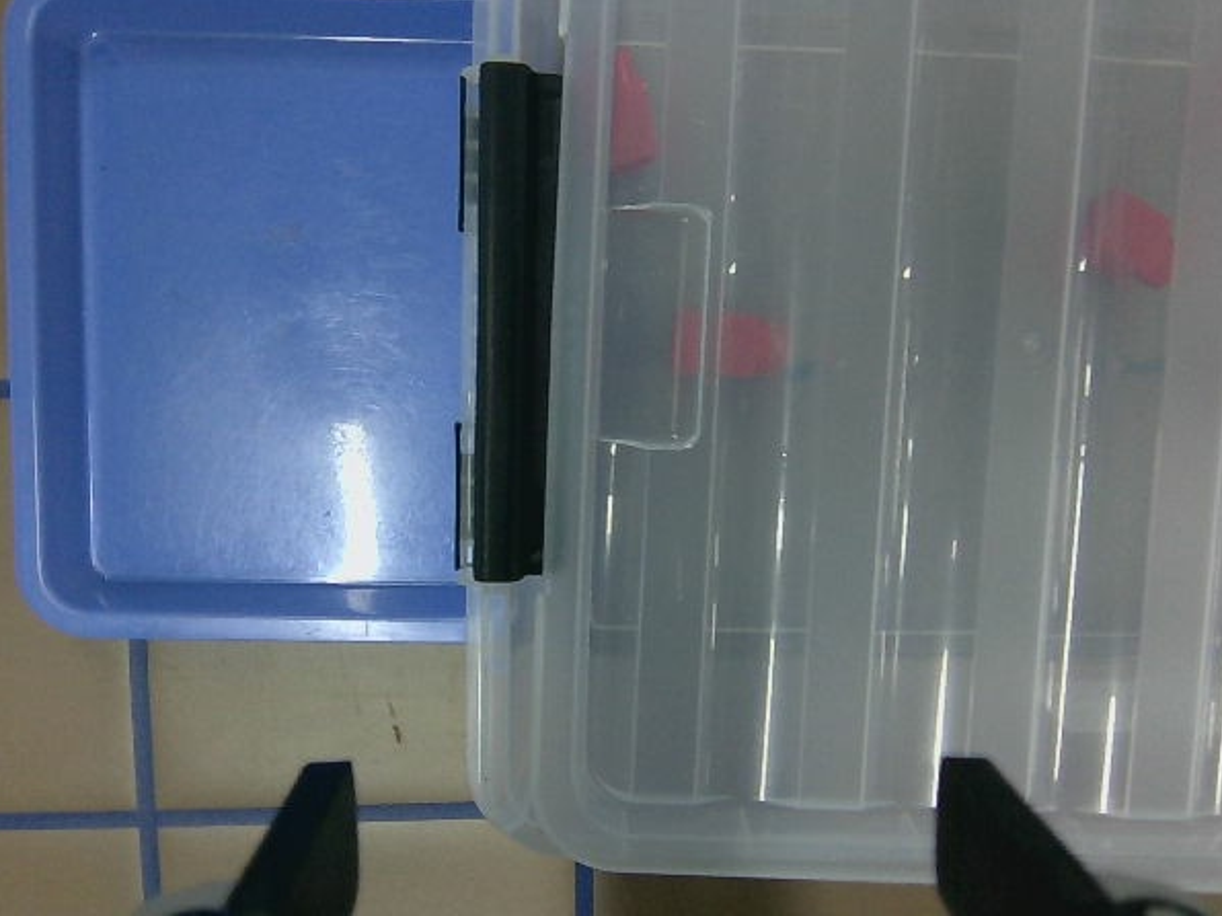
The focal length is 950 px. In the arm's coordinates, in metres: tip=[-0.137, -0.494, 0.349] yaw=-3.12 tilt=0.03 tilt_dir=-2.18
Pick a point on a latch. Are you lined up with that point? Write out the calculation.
Latch: at (512, 321)
Spot straight below the gripper: (590, 483)
Offset right in the picture ≈ -0.031 m
Offset up in the picture ≈ 0.081 m
Picture right, in the arm's axes = (cos(yaw), sin(yaw)) = (cos(-3.12), sin(-3.12)) = (-1.000, -0.022)
Picture up, in the arm's axes = (-sin(yaw), cos(yaw)) = (0.022, -1.000)
Move = offset right × picture right + offset up × picture up = -0.031 × (-1.000, -0.022) + 0.081 × (0.022, -1.000) = (0.033, -0.080) m
Target = tip + move = (-0.137, -0.494) + (0.033, -0.080) = (-0.104, -0.574) m
Distance to move = √(0.033² + (-0.080)²) = 0.087 m
Lined up (within 0.02 m)? 0.087 ≥ 0.02, so no
